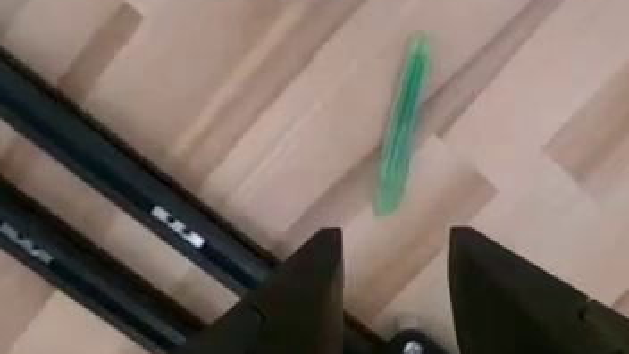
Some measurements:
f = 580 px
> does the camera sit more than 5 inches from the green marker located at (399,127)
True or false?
true
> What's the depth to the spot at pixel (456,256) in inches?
4 inches
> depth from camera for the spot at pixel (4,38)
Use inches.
11 inches
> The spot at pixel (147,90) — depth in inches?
11 inches
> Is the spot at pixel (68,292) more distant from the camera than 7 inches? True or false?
true
